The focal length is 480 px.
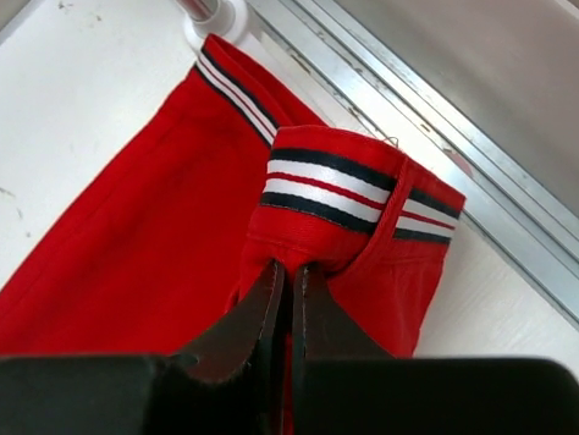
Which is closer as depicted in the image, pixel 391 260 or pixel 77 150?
pixel 391 260

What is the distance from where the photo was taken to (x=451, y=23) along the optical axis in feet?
0.89

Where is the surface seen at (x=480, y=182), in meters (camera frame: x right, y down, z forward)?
(0.138, -0.025, 0.341)

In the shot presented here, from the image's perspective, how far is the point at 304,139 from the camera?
0.15 m

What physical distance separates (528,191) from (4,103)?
0.45 m

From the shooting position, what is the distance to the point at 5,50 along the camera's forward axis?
45.8 cm

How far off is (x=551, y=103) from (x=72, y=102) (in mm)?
379

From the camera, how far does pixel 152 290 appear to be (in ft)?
1.25

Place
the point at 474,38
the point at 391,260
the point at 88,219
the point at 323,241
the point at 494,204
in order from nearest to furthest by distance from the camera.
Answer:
the point at 323,241 → the point at 391,260 → the point at 474,38 → the point at 494,204 → the point at 88,219

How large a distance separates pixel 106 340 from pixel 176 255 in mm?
86

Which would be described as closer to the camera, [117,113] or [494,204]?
[494,204]

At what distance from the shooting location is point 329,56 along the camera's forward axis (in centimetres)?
38.2

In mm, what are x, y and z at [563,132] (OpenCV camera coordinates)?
(154, -48, 262)

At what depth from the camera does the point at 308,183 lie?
0.14 m

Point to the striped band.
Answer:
(327,185)

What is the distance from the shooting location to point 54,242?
1.330 ft

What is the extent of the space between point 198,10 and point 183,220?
156 millimetres

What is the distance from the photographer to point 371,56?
1.223 feet
